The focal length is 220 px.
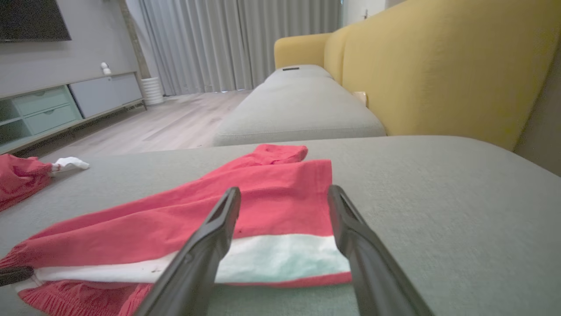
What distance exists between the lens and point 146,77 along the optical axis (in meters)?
3.15

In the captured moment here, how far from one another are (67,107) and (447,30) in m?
2.70

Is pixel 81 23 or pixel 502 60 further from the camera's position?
pixel 81 23

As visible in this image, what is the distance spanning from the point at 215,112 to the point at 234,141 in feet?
6.40

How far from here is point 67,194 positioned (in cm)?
33.8

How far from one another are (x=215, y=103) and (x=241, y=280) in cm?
302.9

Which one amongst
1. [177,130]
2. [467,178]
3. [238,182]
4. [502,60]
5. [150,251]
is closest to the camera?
[150,251]

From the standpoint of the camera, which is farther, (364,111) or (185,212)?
(364,111)

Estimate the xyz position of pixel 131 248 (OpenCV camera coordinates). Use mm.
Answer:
(-127, 63, 181)

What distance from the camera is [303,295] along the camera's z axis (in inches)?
6.88

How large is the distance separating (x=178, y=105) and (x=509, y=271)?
3.36 meters

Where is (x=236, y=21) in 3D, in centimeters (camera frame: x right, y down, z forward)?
(-67.3, -235.8, 325.7)

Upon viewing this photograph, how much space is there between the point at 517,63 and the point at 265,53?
11.676 feet

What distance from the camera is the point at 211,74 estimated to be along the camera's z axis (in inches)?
145.02

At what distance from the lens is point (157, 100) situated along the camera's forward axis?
126.23 inches

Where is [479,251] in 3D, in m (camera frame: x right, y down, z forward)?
(0.183, 0.070, 0.192)

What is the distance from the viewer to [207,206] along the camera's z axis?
0.21m

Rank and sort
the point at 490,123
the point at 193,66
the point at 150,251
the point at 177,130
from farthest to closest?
the point at 193,66, the point at 177,130, the point at 490,123, the point at 150,251

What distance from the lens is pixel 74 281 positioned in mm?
165

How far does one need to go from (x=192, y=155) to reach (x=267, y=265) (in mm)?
328

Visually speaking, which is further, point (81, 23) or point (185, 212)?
point (81, 23)

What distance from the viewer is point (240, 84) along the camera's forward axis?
3739 millimetres

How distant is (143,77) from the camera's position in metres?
3.10
